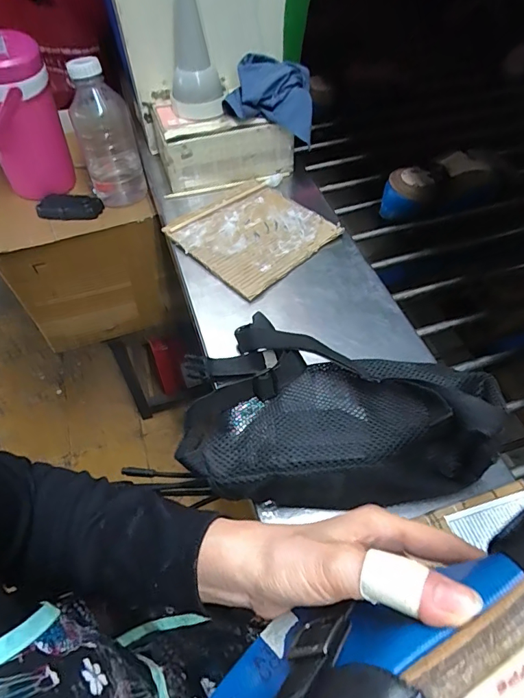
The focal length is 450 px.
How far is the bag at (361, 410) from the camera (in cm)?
40.7
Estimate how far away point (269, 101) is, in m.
0.61
